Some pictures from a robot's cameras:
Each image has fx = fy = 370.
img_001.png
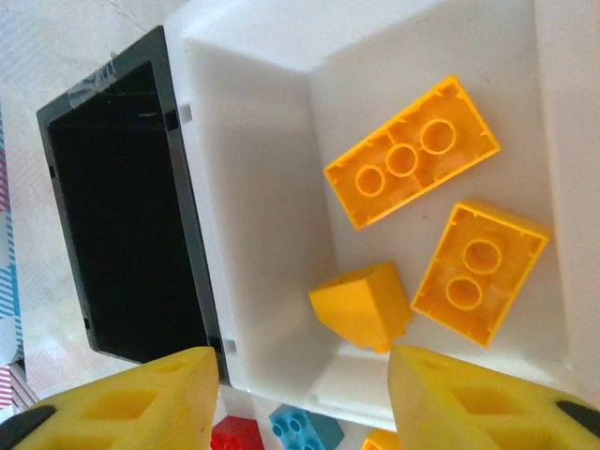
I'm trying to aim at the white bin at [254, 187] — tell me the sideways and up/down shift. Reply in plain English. 0.019 m to the left and 0.020 m up to line up with the white bin at [254, 187].
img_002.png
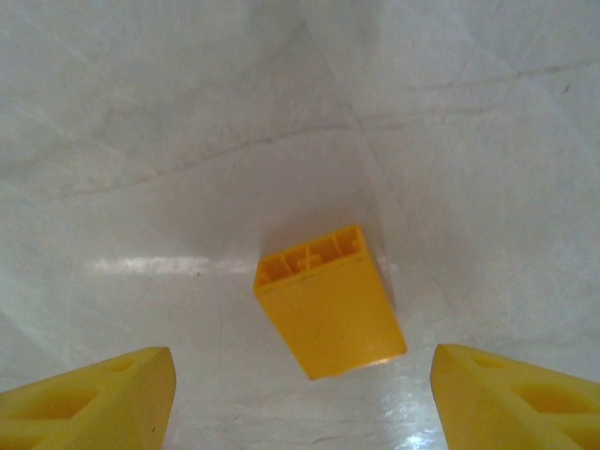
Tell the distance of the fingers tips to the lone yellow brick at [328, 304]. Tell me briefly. Around 0.017 m, I'd say.
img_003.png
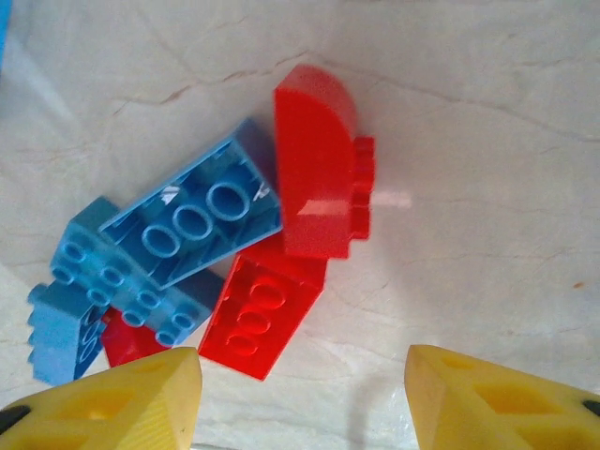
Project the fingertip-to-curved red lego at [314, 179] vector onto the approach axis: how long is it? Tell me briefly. 0.021 m.
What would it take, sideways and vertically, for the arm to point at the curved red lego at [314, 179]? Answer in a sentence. Adjust 0.003 m to the right and 0.042 m up.
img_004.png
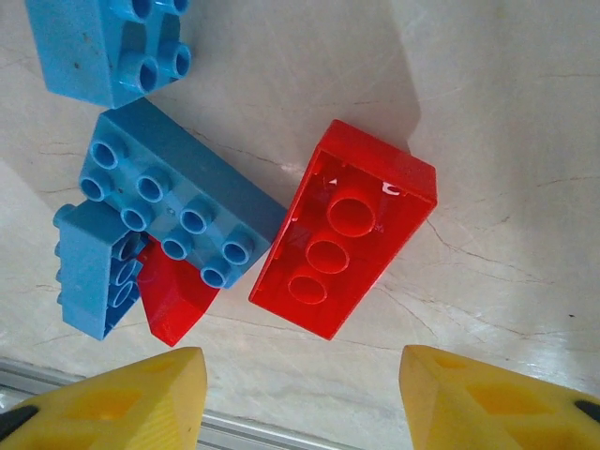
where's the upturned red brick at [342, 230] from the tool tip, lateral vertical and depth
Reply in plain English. Approximately 0.011 m to the right, 0.028 m up and 0.021 m forward.
